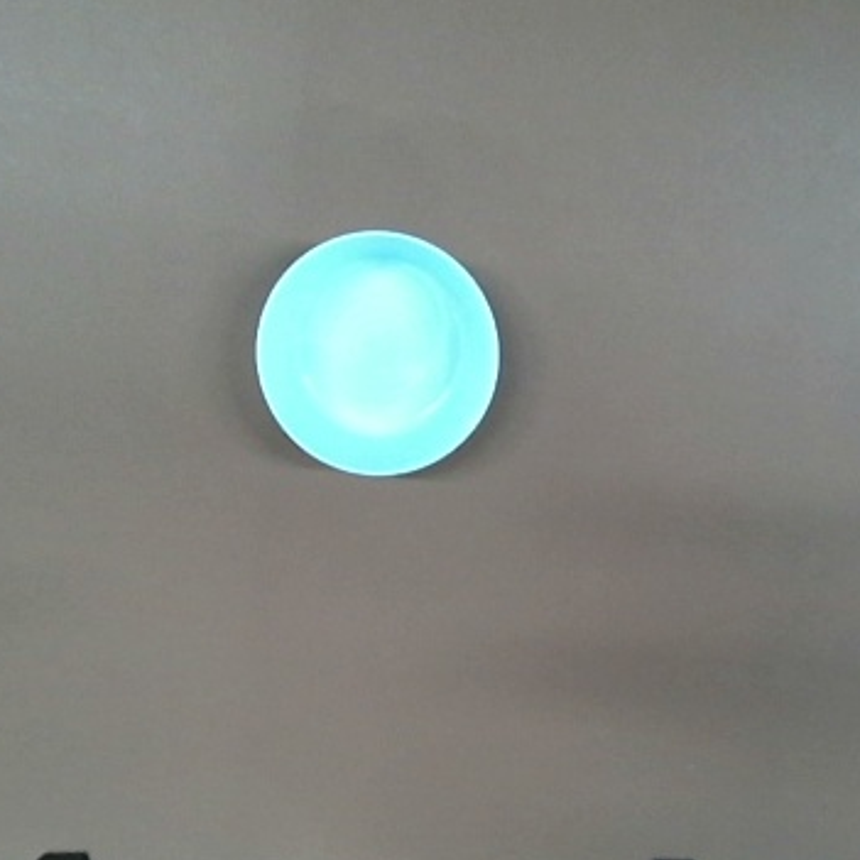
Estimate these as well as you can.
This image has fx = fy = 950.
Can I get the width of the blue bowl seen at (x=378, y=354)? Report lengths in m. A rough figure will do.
Roughly 0.12 m
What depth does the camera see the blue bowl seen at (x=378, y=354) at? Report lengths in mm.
Roughly 509 mm
